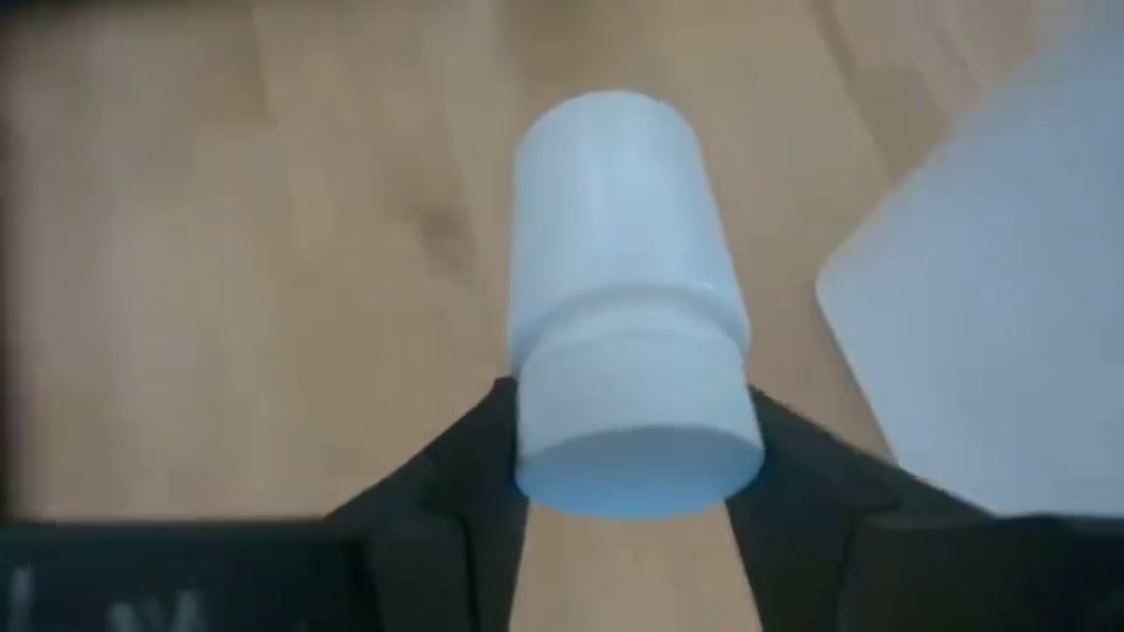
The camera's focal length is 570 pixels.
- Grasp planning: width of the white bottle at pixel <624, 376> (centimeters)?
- Around 3.7 centimeters, I'd say.
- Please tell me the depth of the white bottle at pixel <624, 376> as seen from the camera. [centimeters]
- The camera is 7.4 centimeters from the white bottle at pixel <624, 376>.
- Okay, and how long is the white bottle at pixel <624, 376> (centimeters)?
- 7.4 centimeters, roughly.
